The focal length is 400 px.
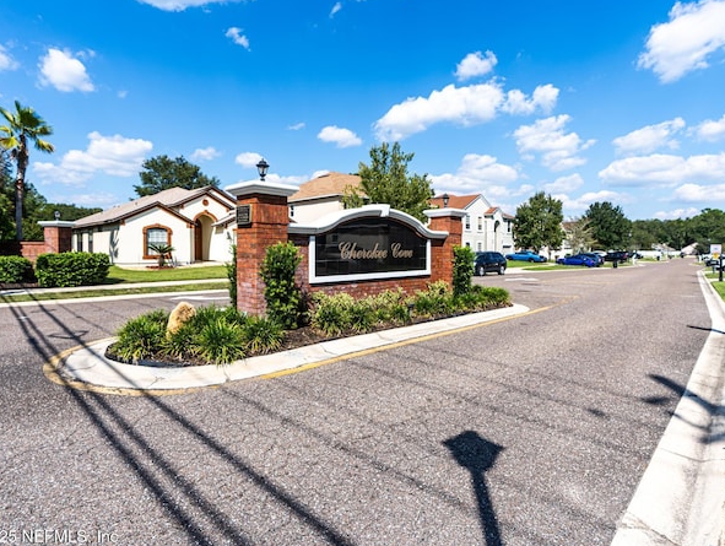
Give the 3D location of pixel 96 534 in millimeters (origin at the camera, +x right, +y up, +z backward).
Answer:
(-1730, -1697, -2599)

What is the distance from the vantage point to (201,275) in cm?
2169

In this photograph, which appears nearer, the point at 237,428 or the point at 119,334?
the point at 237,428

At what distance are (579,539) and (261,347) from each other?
519 centimetres

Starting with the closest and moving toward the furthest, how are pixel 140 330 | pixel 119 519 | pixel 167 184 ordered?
pixel 119 519 < pixel 140 330 < pixel 167 184

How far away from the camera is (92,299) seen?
1331 cm

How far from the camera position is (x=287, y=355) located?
6.67 metres

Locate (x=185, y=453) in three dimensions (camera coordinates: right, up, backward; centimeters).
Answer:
(-159, -162, -359)

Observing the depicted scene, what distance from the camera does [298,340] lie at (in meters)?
7.46

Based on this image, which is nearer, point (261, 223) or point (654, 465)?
point (654, 465)

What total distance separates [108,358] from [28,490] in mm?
3658

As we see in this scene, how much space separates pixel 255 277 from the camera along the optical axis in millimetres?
7843

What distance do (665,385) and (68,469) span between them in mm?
7196

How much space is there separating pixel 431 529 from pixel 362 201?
21680mm

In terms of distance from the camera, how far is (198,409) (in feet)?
15.0

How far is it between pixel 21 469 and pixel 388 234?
8.44 meters

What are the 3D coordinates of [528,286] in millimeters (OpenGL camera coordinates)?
(8311, -666, -20148)

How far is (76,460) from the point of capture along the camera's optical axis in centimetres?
344

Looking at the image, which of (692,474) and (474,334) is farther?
(474,334)

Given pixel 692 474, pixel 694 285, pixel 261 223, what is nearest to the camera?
pixel 692 474

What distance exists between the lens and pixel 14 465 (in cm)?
334

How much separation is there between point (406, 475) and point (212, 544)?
1543 millimetres

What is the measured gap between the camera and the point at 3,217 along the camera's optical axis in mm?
15865
